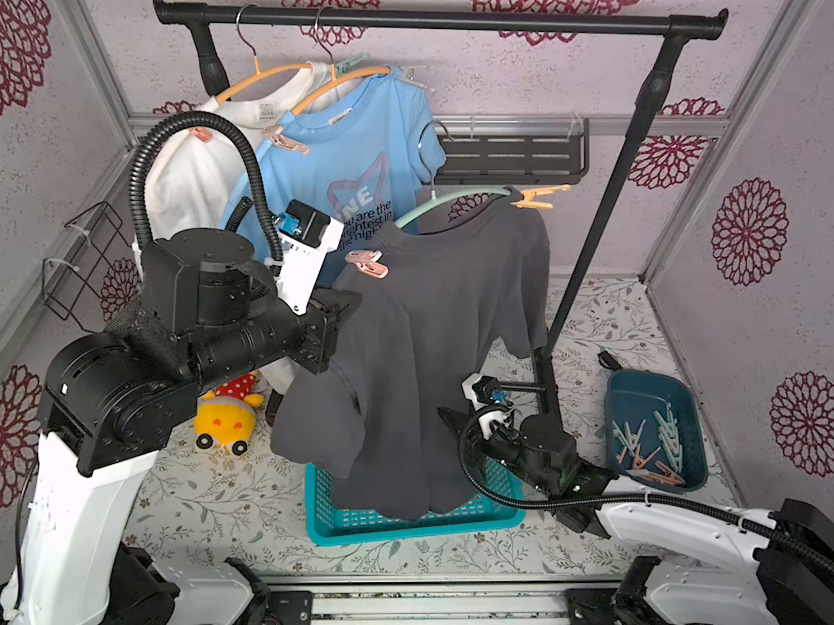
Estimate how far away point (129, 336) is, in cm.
36.1
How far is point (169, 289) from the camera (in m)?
0.309
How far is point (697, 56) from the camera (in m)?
0.874
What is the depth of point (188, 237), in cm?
33.9
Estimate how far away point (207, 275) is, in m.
0.322
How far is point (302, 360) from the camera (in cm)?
45.1
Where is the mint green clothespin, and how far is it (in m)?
(341, 69), 0.693 m
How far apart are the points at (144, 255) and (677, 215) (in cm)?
116.3
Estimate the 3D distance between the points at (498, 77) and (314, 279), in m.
0.686
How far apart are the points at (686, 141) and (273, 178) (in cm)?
87.2
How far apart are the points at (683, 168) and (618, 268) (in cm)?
30.7
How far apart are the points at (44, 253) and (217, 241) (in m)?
0.590
